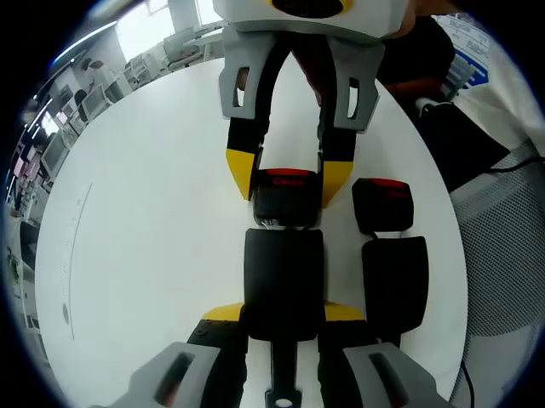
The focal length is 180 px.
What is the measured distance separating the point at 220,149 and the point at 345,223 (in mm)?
148

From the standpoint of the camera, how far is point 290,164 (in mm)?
170

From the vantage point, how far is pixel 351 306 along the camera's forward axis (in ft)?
0.394

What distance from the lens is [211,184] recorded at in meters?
0.163

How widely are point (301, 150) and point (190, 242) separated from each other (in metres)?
0.139

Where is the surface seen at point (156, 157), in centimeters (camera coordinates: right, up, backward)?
(-15.6, 7.4, -18.1)

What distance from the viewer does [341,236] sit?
142 mm

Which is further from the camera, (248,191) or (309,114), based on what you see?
(309,114)

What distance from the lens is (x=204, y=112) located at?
21.0 centimetres

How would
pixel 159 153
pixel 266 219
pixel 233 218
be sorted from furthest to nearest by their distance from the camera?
pixel 159 153 > pixel 233 218 > pixel 266 219

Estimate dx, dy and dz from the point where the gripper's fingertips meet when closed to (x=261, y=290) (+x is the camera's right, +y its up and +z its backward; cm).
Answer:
(-1.3, 1.6, 1.9)

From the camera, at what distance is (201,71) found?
11.27 inches

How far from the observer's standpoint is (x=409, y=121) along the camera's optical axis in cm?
21.0

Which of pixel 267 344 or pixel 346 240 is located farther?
pixel 346 240

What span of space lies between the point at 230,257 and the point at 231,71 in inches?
5.29

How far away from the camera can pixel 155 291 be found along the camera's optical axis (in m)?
0.123

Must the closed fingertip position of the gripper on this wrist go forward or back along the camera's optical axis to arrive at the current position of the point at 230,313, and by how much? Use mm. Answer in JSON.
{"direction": "back", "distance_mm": 28}

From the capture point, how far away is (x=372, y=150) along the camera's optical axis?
0.589 ft

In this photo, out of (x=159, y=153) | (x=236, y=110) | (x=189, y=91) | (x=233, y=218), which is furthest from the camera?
(x=189, y=91)

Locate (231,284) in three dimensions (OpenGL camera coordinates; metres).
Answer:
(-0.037, -0.053, -0.129)

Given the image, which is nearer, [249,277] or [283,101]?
[249,277]

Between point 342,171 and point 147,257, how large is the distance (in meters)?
0.184

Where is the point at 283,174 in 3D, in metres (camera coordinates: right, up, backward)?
(0.003, 0.031, -0.131)

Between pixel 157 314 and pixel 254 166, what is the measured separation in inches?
6.00

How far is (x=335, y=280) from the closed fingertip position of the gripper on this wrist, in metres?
0.043

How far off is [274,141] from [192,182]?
3.75 inches

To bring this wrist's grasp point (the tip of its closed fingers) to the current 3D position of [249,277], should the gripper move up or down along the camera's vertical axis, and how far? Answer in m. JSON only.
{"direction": "up", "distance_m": 0.023}
